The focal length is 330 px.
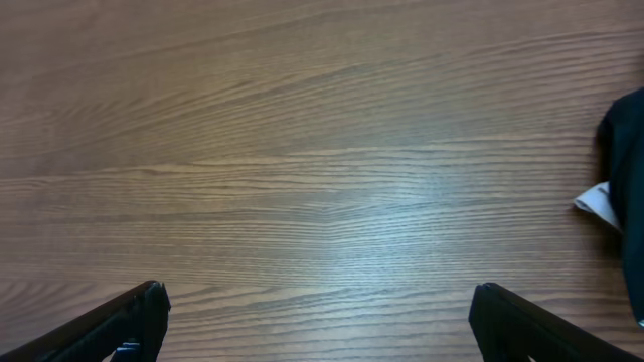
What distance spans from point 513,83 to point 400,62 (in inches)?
5.26

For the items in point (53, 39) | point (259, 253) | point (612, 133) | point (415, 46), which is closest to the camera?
point (612, 133)

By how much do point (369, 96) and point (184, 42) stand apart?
1.080 feet

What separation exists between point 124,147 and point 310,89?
29.6cm

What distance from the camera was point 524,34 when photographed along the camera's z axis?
0.390 m

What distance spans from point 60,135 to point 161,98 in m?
0.193

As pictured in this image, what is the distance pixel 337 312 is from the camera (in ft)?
1.127

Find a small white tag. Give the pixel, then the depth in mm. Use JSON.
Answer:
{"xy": [599, 205], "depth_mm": 280}

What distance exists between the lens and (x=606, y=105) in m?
0.342

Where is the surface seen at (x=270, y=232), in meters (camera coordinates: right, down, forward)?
(-0.058, 0.063, 0.390)

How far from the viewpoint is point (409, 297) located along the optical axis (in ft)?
1.085

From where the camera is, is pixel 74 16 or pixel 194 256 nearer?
pixel 194 256

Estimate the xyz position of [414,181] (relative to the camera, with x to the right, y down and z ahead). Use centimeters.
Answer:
(10.7, 0.2, 36.7)

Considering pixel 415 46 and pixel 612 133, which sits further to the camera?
pixel 415 46

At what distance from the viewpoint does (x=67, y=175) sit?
50.2 centimetres

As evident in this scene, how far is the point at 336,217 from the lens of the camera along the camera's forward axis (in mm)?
376

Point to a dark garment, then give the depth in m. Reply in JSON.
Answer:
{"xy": [625, 151], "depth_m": 0.275}

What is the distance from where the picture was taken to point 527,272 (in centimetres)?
31.2

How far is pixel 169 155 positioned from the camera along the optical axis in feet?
1.523
